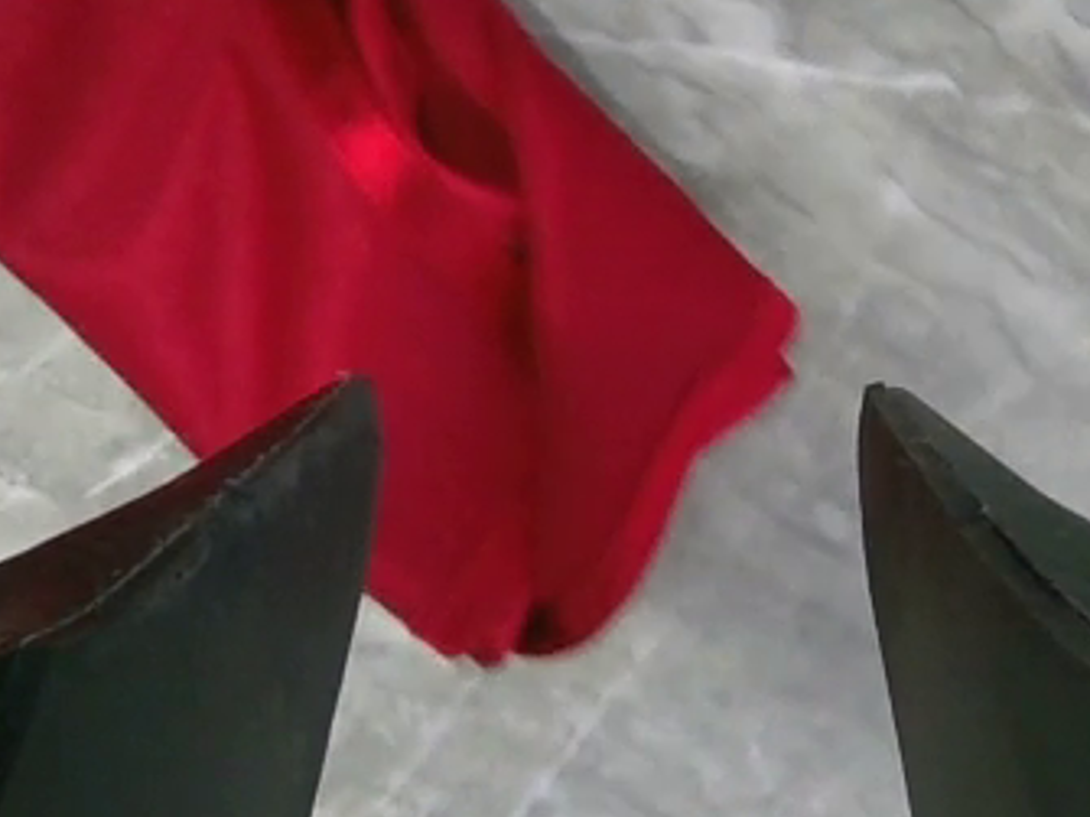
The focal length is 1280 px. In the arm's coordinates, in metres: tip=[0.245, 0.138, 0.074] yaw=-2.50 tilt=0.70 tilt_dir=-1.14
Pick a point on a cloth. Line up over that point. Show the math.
Cloth: pixel (235, 115)
Spot straight below the gripper: (569, 319)
Error right in the image ≈ -0.048 m
Error up in the image ≈ 0.031 m
Image right, in the arm's axes = (cos(yaw), sin(yaw)) = (cos(-2.50), sin(-2.50)) = (-0.801, -0.598)
Image up, in the arm's axes = (-sin(yaw), cos(yaw)) = (0.598, -0.801)
Move = error right × image right + error up × image up = -0.048 × (-0.801, -0.598) + 0.031 × (0.598, -0.801) = (0.057, 0.004) m
New position = tip + move = (0.245, 0.138) + (0.057, 0.004) = (0.302, 0.142) m
Length of the move = √(0.057² + 0.004²) = 0.057 m
Lined up before moving (within 0.02 m)? 0.057 ≥ 0.02, so no
